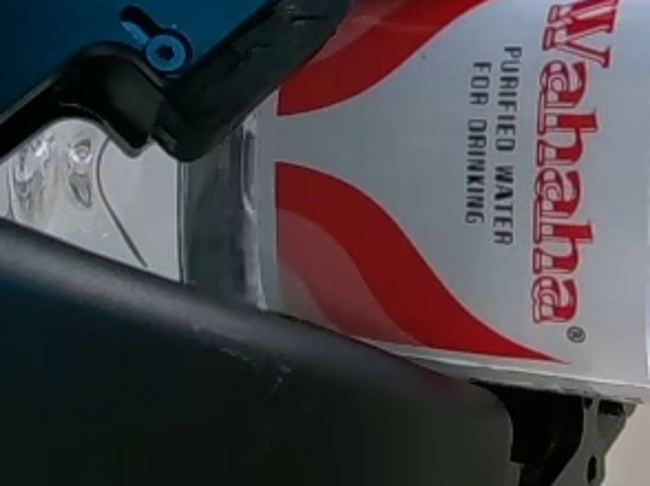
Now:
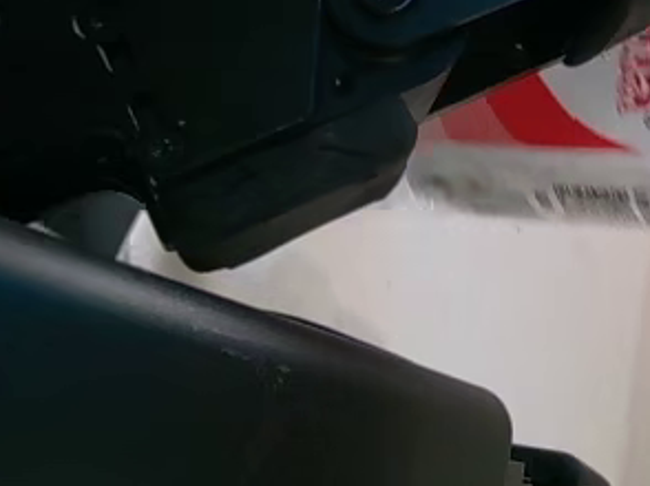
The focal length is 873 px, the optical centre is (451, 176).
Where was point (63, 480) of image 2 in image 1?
on the gripper
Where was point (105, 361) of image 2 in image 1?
on the gripper
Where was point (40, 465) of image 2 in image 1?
on the gripper
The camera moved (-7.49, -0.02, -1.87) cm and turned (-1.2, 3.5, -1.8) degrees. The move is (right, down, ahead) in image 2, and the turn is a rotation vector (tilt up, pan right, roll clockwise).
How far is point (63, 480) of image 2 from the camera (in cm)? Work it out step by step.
Same point in image 1: it moves with the camera, so can't triangulate
Depth: about 5.5 cm
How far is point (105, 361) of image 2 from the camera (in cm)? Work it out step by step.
Same point in image 1: it moves with the camera, so can't triangulate
Depth: about 5.8 cm
